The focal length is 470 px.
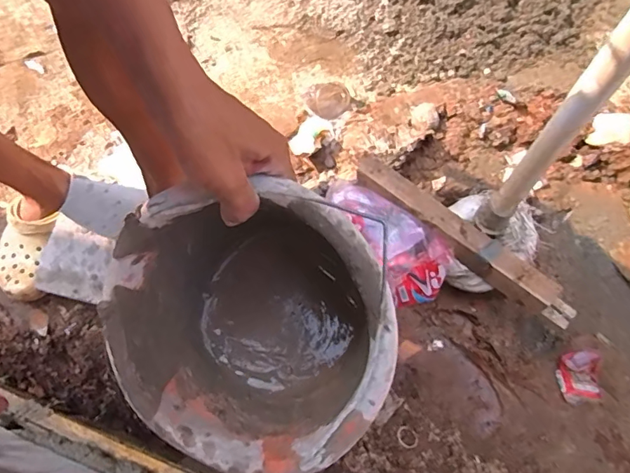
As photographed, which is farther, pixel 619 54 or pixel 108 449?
pixel 108 449

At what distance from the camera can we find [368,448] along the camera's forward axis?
67.9 cm

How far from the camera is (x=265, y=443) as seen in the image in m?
0.407

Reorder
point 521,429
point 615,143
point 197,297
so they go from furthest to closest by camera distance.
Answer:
point 615,143 → point 521,429 → point 197,297

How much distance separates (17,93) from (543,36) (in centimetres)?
104.7

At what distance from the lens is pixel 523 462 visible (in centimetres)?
69.0

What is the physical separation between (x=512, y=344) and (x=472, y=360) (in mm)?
67

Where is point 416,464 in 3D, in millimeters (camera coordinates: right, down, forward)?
(145, 325, 674)

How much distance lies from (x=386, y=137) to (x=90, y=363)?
0.652 metres

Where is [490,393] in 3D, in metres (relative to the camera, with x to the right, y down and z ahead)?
(0.272, 0.244, 0.732)

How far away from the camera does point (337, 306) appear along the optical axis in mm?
493

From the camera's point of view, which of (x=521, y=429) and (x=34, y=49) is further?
(x=34, y=49)

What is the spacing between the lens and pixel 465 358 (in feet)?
2.481

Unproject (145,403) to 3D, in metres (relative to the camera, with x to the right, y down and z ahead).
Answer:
(-0.151, 0.149, 0.418)

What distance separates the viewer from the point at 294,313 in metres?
0.500

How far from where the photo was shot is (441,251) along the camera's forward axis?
716 millimetres

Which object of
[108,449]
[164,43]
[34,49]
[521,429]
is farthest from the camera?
[34,49]

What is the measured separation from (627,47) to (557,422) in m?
0.558

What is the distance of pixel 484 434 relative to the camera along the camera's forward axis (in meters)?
0.715

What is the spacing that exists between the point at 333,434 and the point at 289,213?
24.9cm

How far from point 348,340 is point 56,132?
0.789 m

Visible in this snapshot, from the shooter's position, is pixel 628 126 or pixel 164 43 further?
pixel 628 126

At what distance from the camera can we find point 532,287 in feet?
2.169
